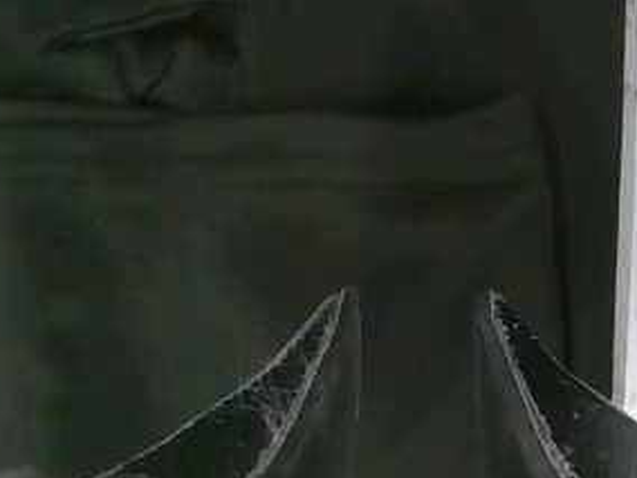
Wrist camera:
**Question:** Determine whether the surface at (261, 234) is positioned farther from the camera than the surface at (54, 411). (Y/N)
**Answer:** N

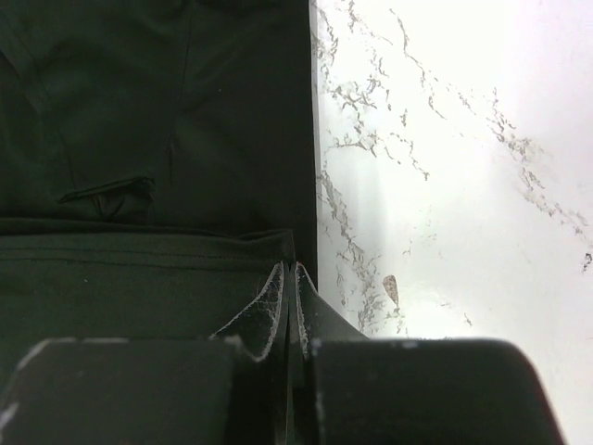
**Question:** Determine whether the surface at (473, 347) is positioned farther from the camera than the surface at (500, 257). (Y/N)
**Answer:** N

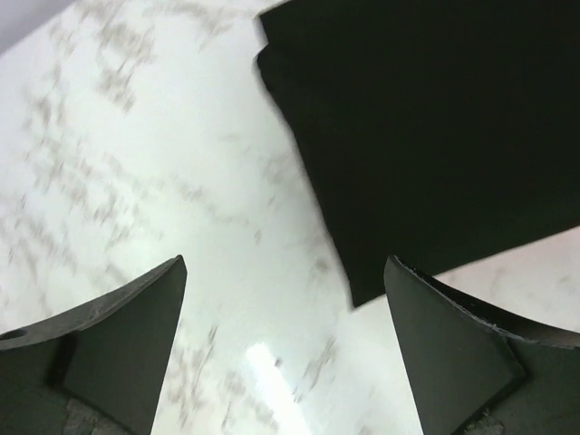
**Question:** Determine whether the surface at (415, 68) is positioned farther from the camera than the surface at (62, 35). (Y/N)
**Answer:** N

